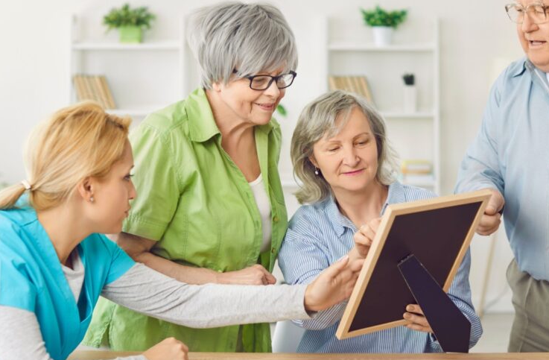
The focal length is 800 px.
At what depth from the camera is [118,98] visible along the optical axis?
18.1ft

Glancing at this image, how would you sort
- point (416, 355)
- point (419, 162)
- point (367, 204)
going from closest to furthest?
point (416, 355) → point (367, 204) → point (419, 162)

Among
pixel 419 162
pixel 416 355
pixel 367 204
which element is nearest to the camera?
pixel 416 355

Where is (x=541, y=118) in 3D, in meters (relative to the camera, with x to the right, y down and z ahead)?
(0.76, -0.17, 2.22)

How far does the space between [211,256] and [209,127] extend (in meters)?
0.34

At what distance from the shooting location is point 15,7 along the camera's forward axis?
5.48 m

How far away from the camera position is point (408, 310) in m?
1.87

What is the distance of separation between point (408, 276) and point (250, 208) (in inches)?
21.6

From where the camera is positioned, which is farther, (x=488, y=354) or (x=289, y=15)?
(x=289, y=15)

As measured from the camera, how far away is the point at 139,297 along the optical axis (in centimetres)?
192

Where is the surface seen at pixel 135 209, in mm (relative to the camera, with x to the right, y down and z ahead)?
(-348, 74, 2014)

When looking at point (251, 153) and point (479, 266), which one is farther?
point (479, 266)

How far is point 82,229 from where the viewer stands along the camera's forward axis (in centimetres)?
173

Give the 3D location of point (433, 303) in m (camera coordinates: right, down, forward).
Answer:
(0.36, 0.28, 1.81)

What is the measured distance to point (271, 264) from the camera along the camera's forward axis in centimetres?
228

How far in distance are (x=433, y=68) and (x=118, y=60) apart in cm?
217

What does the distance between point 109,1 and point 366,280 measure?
13.9ft

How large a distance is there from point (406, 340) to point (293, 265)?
36 cm

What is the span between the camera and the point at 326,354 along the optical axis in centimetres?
190

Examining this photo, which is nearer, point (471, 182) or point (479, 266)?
point (471, 182)

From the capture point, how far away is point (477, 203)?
69.4 inches

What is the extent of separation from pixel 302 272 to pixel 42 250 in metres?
0.71

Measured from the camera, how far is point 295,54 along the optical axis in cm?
213
